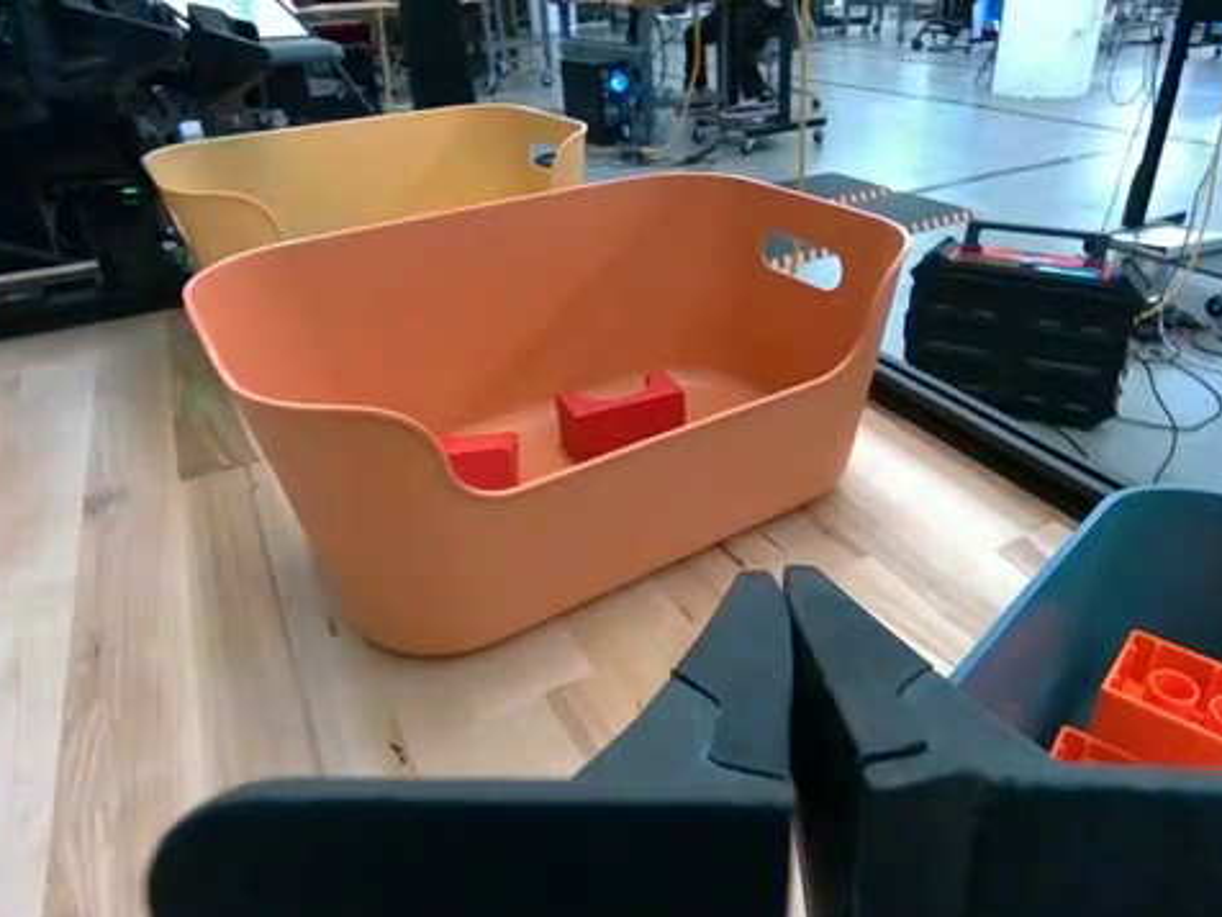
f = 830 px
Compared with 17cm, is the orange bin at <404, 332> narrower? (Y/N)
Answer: N.
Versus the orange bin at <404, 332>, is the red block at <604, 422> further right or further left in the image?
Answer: Right.
